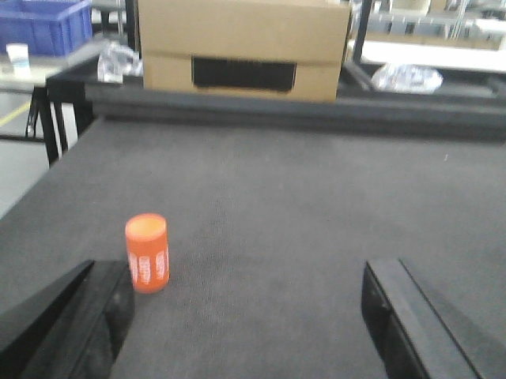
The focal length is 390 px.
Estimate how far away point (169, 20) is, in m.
0.844
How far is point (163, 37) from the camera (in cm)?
86.0
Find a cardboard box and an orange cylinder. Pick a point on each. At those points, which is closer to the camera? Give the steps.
Cardboard box: at (278, 49), depth ~ 88.3 cm
Orange cylinder: at (146, 233), depth ~ 44.1 cm
Depths: 44.1 < 88.3
Closer to the camera: orange cylinder
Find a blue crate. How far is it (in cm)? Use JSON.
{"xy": [55, 27], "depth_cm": 136.5}
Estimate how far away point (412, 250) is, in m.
0.578
